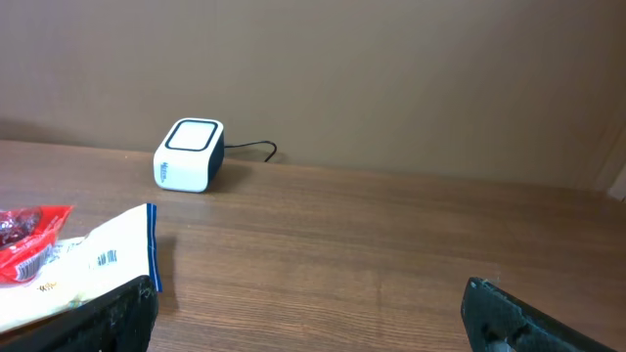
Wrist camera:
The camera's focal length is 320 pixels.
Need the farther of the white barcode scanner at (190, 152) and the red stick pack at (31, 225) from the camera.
The white barcode scanner.

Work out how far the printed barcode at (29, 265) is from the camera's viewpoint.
28.0 centimeters.

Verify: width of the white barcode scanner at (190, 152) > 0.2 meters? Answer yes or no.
No.

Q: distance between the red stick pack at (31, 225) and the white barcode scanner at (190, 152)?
22.4 centimeters.

